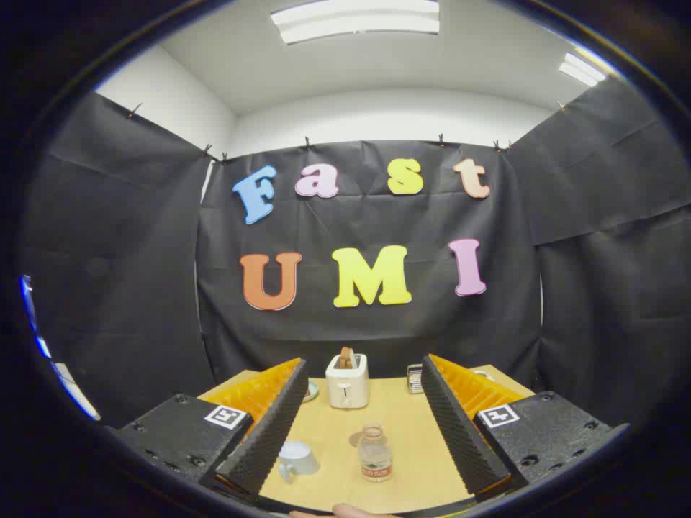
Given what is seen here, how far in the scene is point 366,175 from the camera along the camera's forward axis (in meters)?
1.18

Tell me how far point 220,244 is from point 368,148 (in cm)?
101.9

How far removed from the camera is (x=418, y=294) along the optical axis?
995 mm

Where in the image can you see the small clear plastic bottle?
(375,453)

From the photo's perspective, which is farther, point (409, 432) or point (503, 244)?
point (503, 244)

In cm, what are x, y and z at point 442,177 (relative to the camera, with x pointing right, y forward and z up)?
(52.2, 115.2, 52.4)

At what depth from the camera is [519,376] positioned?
0.86m

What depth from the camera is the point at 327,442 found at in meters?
0.42

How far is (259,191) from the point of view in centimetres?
121.1

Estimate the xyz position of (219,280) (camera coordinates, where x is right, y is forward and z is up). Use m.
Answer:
(-0.640, 1.076, -0.116)

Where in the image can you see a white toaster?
(348, 381)

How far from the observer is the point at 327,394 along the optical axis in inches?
27.95

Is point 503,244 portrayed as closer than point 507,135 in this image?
Yes

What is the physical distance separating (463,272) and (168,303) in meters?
1.40

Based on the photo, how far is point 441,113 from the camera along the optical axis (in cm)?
135.6

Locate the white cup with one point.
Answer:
(295, 459)

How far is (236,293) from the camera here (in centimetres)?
107.0

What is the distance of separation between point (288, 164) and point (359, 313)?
3.339 ft

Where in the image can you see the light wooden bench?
(415, 467)

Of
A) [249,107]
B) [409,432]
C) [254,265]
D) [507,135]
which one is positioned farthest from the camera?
[249,107]

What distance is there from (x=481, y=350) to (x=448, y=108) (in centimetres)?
195.0
